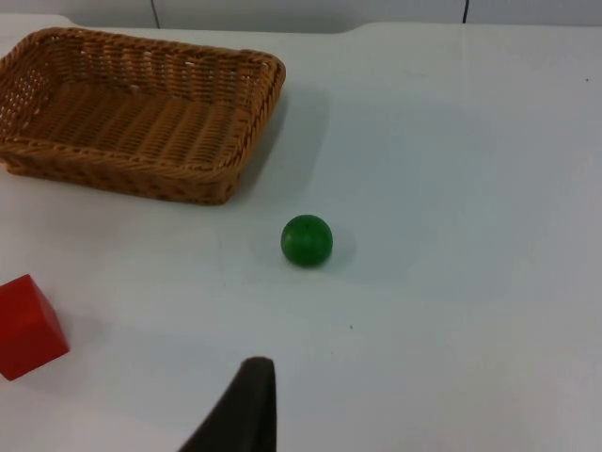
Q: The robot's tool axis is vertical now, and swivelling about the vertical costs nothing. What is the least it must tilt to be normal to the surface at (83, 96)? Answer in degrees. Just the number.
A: 1
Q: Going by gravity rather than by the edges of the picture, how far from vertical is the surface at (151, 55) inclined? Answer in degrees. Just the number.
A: 20
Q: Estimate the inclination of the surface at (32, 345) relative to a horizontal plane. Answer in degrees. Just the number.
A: 84
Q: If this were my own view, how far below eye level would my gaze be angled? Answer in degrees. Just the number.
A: 48
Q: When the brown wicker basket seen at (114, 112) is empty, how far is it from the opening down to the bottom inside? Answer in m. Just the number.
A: 0.05
